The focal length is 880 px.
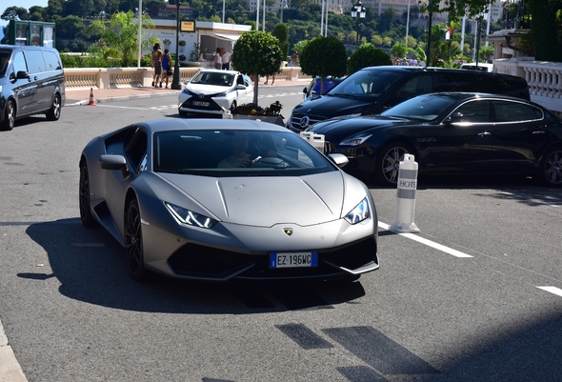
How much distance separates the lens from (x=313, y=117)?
17.5 metres

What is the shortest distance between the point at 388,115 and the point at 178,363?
1001 centimetres

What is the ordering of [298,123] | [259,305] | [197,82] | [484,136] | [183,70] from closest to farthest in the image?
[259,305], [484,136], [298,123], [197,82], [183,70]

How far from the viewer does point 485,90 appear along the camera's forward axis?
59.1ft

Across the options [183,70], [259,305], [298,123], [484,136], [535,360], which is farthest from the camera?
[183,70]

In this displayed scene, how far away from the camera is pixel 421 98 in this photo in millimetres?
15058

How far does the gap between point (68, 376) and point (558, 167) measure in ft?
38.3

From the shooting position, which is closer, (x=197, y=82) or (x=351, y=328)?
(x=351, y=328)

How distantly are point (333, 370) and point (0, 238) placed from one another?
15.4 feet

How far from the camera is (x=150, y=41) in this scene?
47.6 metres

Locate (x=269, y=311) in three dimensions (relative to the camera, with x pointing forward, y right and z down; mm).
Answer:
(6489, -88, 889)

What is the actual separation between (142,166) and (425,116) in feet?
24.8

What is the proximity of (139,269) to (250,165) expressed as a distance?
1393mm

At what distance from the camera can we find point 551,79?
24.3m

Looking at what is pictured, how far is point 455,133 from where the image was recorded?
14.0 m

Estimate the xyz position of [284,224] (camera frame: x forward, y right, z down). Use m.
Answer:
(6.70, 0.03, 0.25)

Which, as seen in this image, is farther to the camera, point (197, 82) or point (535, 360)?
point (197, 82)

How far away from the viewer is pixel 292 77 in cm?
6006

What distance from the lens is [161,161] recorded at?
7.62 m

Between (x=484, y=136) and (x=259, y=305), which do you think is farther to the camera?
(x=484, y=136)

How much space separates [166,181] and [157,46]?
32316mm

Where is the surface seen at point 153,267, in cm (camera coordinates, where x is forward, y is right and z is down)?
(682, -98, 59)

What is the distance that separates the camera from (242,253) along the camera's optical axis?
653 cm
